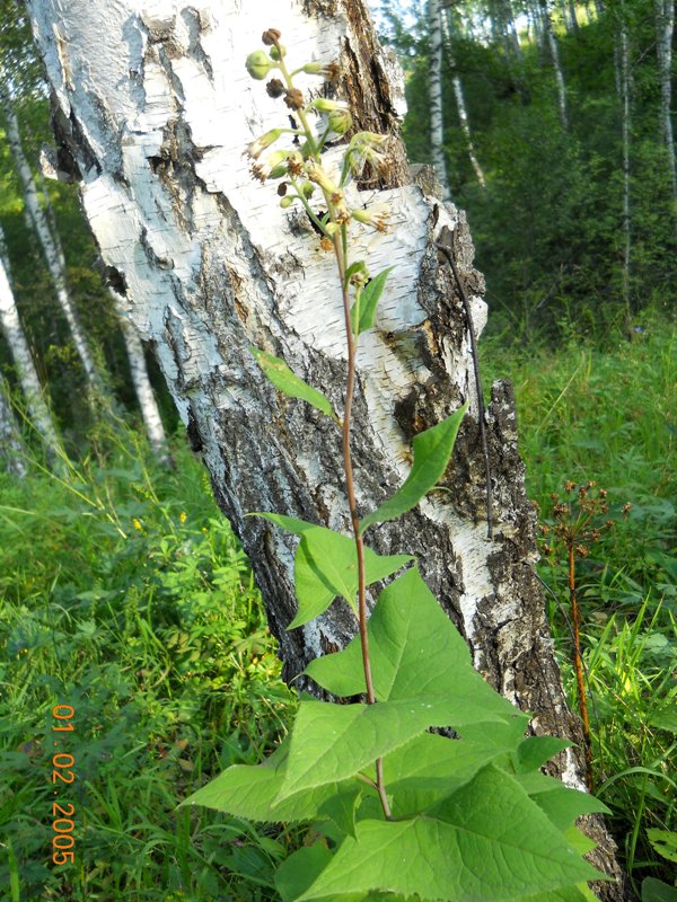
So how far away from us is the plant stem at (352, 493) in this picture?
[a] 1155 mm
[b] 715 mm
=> b
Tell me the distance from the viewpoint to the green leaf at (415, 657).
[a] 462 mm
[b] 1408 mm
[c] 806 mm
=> c
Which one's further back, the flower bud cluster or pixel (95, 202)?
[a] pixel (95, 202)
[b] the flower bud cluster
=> a
